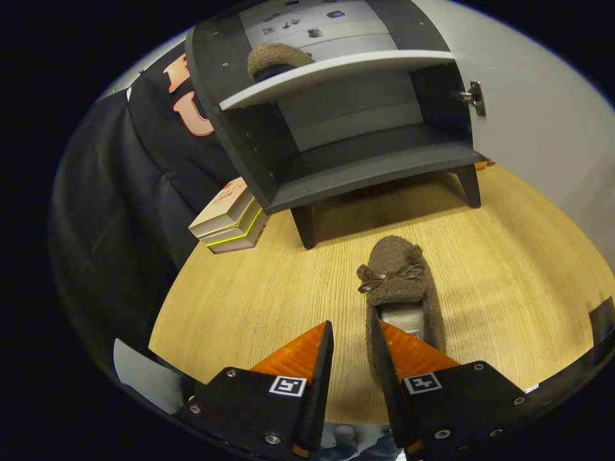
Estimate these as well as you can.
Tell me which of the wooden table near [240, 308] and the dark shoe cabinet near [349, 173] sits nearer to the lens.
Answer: dark shoe cabinet
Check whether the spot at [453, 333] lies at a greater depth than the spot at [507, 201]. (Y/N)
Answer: N
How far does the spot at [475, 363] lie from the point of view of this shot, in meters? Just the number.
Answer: 0.050
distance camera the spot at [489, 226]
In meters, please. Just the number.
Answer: 0.213
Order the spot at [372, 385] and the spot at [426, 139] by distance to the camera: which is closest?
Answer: spot at [372, 385]
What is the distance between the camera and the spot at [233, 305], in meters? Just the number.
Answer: 0.335
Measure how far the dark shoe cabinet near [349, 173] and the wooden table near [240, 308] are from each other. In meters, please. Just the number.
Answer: 0.297
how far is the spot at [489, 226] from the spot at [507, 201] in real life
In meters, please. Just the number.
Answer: 0.084
